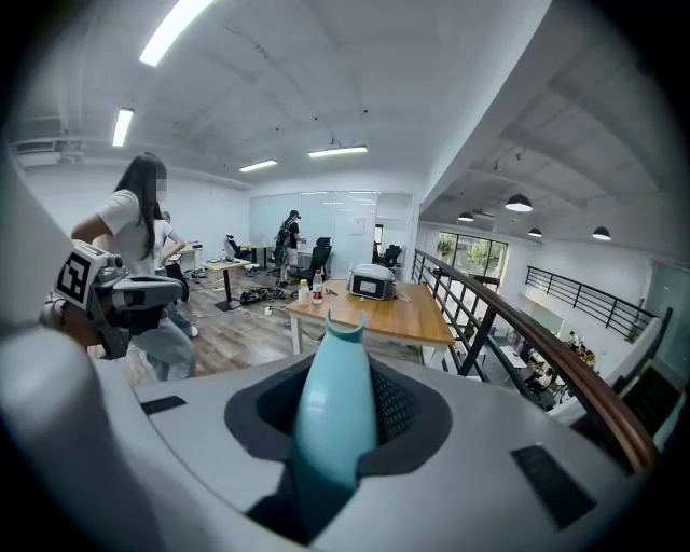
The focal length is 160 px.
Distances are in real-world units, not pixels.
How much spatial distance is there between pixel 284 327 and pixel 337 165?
13.489ft

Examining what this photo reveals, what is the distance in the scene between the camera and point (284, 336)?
1844 millimetres

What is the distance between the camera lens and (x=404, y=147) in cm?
318.9

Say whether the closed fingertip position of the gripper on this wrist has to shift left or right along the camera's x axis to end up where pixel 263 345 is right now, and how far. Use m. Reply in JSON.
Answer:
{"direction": "left", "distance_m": 0.906}

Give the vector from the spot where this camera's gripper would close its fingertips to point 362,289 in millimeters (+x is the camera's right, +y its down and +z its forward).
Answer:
(148, 62, 1123)

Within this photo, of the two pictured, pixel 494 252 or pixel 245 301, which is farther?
pixel 494 252

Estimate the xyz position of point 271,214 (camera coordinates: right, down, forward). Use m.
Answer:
(-2.357, -1.949, 4.821)

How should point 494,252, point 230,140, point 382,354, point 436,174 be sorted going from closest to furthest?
1. point 382,354
2. point 436,174
3. point 230,140
4. point 494,252

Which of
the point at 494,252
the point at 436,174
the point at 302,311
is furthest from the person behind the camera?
the point at 494,252

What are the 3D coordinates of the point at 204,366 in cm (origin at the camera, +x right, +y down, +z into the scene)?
(-137.3, 90.1, 117.7)

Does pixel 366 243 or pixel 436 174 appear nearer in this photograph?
pixel 436 174

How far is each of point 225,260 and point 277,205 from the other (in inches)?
125.34

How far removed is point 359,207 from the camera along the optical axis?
4.036 m

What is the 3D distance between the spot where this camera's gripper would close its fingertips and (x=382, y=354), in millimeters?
1822

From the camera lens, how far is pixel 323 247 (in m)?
2.695

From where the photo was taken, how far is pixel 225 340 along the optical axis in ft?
5.264

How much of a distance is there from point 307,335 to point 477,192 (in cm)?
628.0

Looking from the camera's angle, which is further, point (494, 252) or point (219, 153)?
point (494, 252)

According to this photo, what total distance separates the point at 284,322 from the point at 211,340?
95.4 cm

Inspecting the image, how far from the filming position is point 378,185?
3.746 m

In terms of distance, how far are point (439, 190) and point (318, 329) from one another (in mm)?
2913

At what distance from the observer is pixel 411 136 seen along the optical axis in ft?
9.054

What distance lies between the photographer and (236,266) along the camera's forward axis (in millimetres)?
2156

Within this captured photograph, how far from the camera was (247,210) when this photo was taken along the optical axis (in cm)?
511.0

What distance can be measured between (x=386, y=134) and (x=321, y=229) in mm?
2856

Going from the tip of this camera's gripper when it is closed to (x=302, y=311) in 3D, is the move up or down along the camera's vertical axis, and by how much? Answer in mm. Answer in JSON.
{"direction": "down", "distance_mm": 180}

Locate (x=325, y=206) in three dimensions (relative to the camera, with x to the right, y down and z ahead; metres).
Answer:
(-0.531, -1.879, 4.289)
